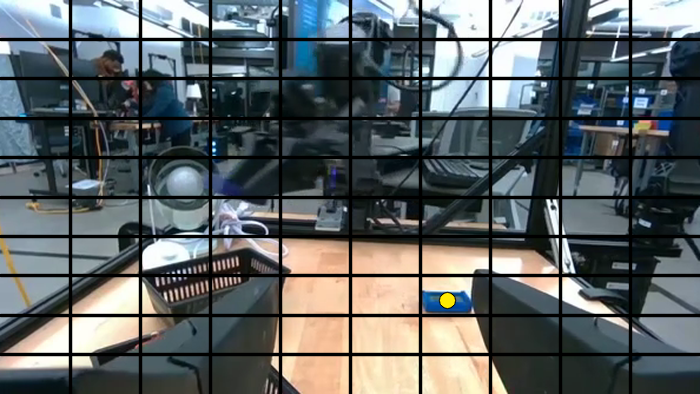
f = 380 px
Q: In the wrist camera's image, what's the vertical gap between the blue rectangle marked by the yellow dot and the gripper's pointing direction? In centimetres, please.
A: down by 22.9
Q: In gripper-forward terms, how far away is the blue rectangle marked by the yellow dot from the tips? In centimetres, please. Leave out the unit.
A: 35.2
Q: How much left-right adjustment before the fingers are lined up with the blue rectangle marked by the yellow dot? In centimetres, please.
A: right by 13.5
